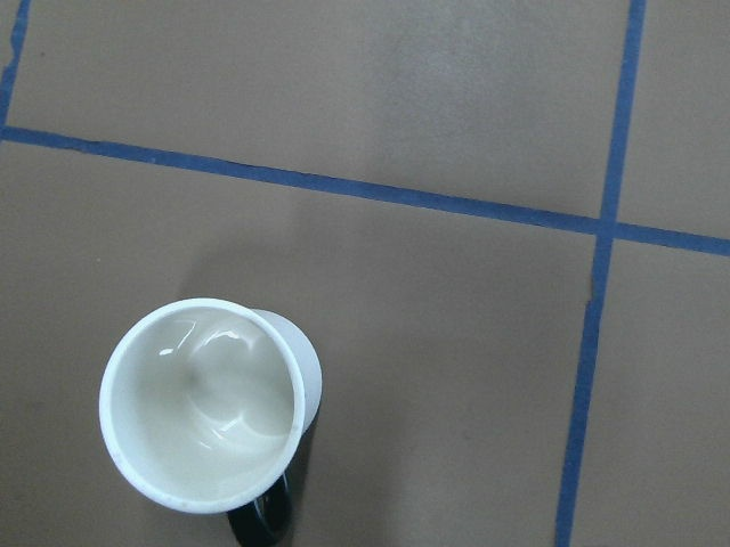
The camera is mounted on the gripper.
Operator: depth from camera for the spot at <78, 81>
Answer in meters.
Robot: 0.349 m
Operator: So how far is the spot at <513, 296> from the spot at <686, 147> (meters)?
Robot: 0.139 m
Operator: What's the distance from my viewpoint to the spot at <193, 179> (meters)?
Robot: 0.339 m
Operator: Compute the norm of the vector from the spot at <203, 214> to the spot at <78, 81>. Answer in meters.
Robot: 0.126 m
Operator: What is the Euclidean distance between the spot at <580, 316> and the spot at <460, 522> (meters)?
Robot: 0.142 m
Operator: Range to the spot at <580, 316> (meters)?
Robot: 0.317 m
